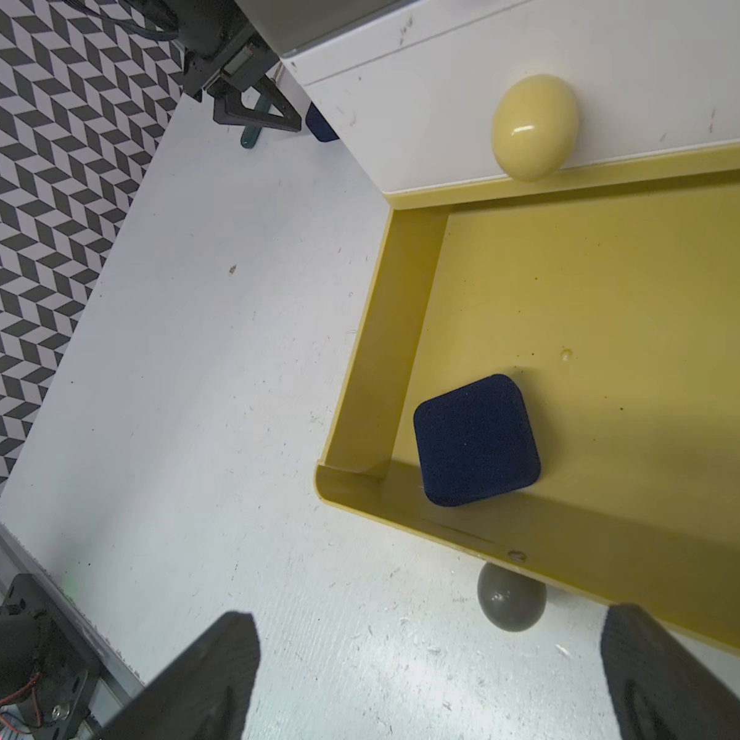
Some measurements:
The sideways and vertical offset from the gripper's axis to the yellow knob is 4 cm to the right and 10 cm up.
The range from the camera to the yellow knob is 13 cm.
